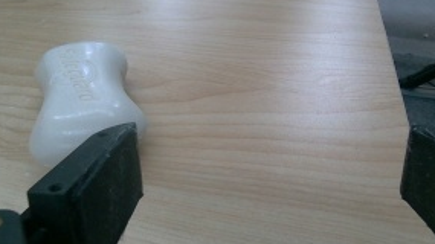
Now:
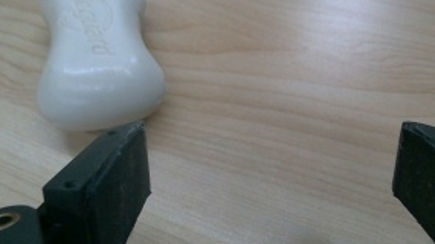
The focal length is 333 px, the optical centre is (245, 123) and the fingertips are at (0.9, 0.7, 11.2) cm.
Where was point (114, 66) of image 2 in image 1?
[98, 109]
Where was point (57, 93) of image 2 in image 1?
[47, 137]
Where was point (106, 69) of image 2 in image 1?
[91, 112]
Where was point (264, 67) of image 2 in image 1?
[237, 105]
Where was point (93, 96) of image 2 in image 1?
[80, 137]
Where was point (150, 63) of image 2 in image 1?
[132, 106]
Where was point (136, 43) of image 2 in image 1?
[119, 91]
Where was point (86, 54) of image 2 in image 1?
[73, 101]
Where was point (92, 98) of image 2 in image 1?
[79, 138]
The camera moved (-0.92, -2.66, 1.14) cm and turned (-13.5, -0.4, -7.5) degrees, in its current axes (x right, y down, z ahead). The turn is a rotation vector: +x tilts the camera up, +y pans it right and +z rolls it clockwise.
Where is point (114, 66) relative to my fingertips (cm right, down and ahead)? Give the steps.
Match in image 1: (98, 109)
Lens distortion: small
Corrected for the turn = (98, 109) rotated by (13.5, 0.4, 7.5) degrees = (103, 8)
Parallax in y = 8 - 66 = -58 px
Pixels from centre = 8 - 123 = -115 px
Depth = (focal length × move down - pixels from centre × move ahead) / parallax = (333 × (-2.66) - (-115) × 1.14) / (-58) = (-885.78 - (-131.1)) / (-58) = -754.68 / (-58) = 13.0 cm
Right of the camera = (x - centre x) × depth / focal length = (114 - 245) × 13.0 / 333 = -5.1 cm
Down from the camera = (y - centre y) × depth / focal length = (66 - 123) × 13.0 / 333 = -2.2 cm
From the fingertips = (right, down, depth) - fingertips = (-5.1, -2.2, 13.0) - (0.9, 0.7, 11.2) = (-6.0, -2.9, 1.8) cm
Between the fingers? no
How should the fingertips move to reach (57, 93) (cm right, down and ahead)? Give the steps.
Match in image 1: (47, 137)
Lens distortion: small
Corrected for the turn = (47, 137) rotated by (13.5, 0.4, 7.5) degrees = (50, 31)
Parallax in y = 31 - 93 = -62 px
Pixels from centre = 31 - 123 = -92 px
Depth = (focal length × move down - pixels from centre × move ahead) / parallax = (333 × (-2.66) - (-92) × 1.14) / (-62) = (-885.78 - (-104.88)) / (-62) = -780.9 / (-62) = 12.6 cm
Right of the camera = (x - centre x) × depth / focal length = (57 - 245) × 12.6 / 333 = -7.1 cm
Down from the camera = (y - centre y) × depth / focal length = (93 - 123) × 12.6 / 333 = -1.1 cm
From the fingertips = (right, down, depth) - fingertips = (-7.1, -1.1, 12.6) - (0.9, 0.7, 11.2) = (-8.0, -1.8, 1.4) cm
Between the fingers? no
